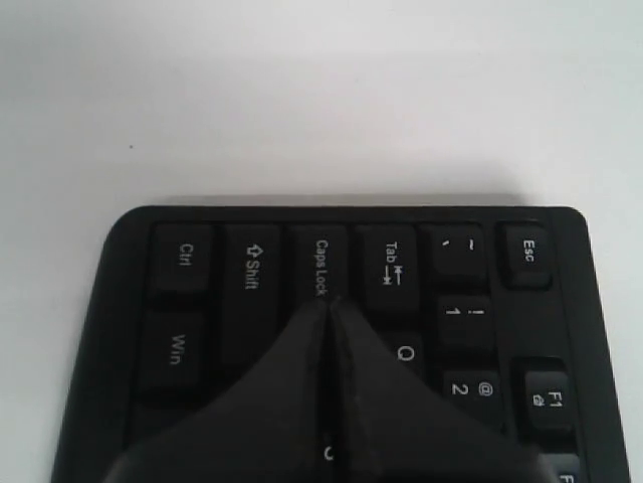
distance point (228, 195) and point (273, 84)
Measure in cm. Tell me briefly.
It comes to 4.5 centimeters.
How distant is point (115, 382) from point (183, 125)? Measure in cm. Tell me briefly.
My estimate is 8.5 centimeters.
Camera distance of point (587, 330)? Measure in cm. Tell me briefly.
About 13.5 centimeters.
